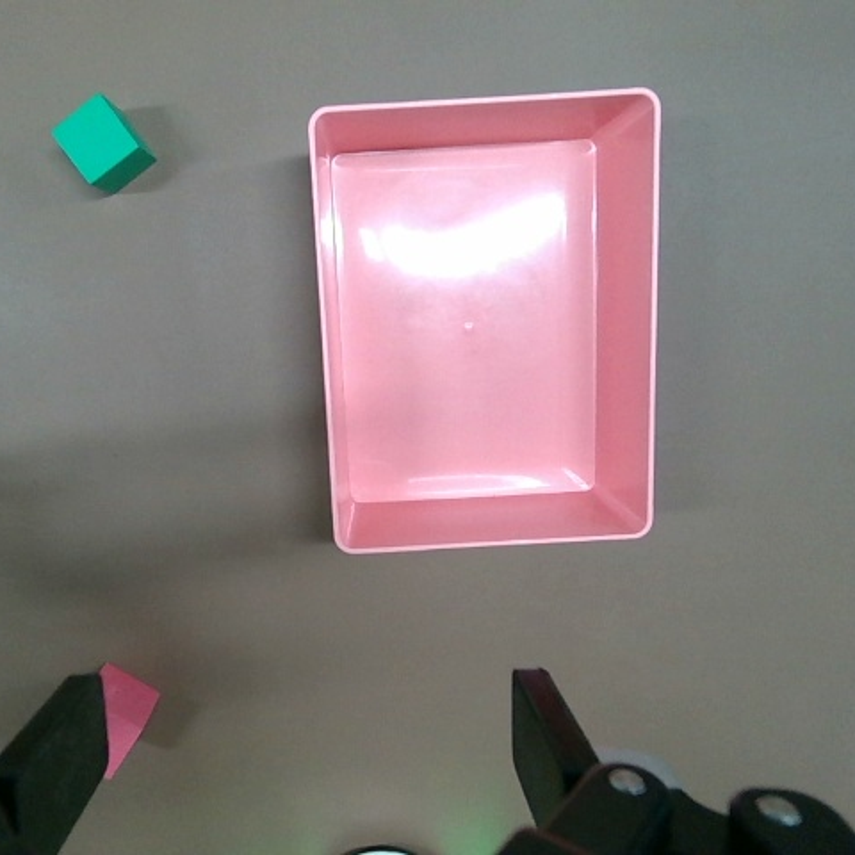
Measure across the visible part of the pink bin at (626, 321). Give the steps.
Real size ~ 32.3 cm
Opposite edges: (483, 100), (508, 545)
Size in pixels = sqrt((508 - 483)**2 + (545 - 100)**2) = 446 px
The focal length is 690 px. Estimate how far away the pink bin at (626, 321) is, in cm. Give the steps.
Depth = focal length * real size / size in pixels = 690 * 32.3 / 446 = 50.0 cm
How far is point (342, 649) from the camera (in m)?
0.650
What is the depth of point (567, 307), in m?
0.586
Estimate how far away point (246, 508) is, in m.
0.624
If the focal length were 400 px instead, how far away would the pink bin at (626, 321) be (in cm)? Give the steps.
Depth = focal length * real size / size in pixels = 400 * 32.3 / 446 = 29.0 cm
